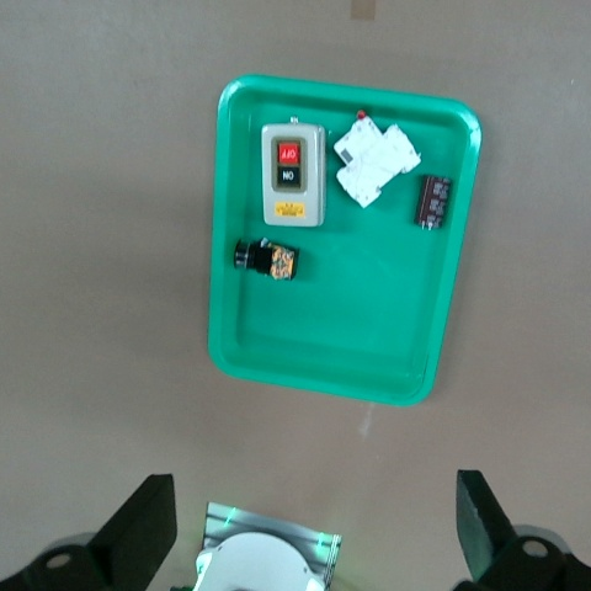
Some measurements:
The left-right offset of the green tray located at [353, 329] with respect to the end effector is 0.016 meters right.
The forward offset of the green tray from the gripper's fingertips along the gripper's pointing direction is 0.393 meters.
